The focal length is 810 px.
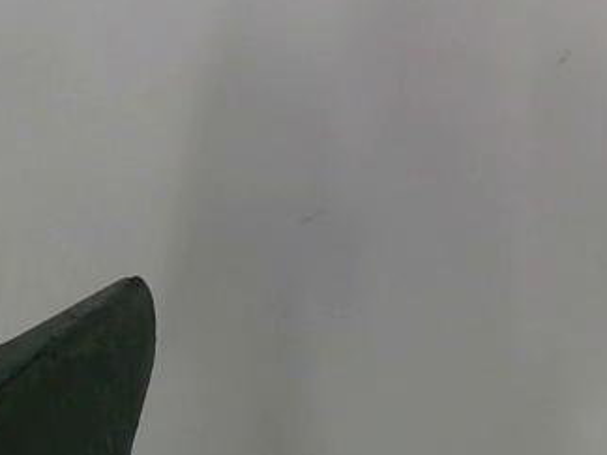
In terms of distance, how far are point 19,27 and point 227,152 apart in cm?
10.7

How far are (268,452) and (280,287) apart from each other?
51 mm

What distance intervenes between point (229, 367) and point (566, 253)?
0.364 feet

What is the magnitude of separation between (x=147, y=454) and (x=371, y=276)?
0.274 ft

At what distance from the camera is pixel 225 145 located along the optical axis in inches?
11.25

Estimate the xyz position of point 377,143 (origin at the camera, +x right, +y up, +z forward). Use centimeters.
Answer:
(2.7, 3.0, 28.1)

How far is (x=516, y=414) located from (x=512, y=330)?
0.026m

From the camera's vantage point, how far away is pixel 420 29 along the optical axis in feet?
1.008

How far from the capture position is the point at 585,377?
0.753 ft

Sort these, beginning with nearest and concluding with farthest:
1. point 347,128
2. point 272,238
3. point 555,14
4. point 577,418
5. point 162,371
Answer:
point 577,418 → point 162,371 → point 272,238 → point 347,128 → point 555,14

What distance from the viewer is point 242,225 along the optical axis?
268 mm

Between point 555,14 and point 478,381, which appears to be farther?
point 555,14

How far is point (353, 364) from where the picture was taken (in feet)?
0.786

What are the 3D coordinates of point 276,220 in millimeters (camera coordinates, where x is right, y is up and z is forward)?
(-8, 3, 268)

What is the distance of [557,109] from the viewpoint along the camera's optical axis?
0.922ft

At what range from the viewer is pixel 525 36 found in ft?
0.985

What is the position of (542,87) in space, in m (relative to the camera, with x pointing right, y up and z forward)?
(0.088, 0.052, 0.287)

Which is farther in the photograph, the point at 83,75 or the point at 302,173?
the point at 83,75

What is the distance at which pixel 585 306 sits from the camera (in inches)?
9.49

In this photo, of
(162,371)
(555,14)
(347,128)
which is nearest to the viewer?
(162,371)

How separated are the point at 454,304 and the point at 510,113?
79 mm

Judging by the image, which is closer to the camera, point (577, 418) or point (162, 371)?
point (577, 418)

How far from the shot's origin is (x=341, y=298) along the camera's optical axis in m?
0.251
